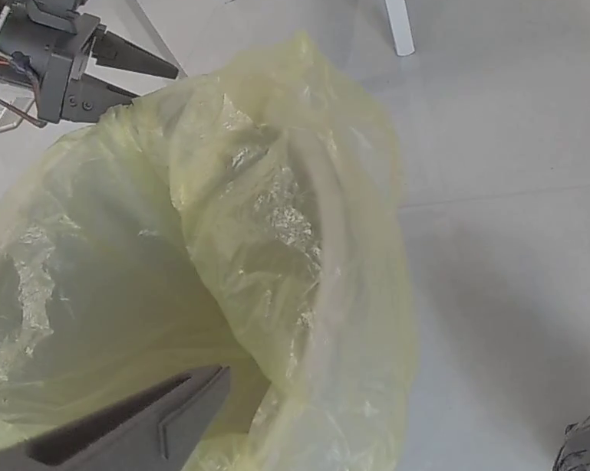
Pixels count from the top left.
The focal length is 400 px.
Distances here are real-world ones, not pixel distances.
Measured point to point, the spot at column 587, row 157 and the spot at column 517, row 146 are 3 inches apart.
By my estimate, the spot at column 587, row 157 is 13 inches from the camera.
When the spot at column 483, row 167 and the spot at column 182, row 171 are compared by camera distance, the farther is the spot at column 483, row 167.
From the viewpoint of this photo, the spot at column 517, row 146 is 15 inches away.
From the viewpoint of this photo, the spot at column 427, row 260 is 15 inches away.
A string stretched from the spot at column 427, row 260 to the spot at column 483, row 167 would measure 5 inches.
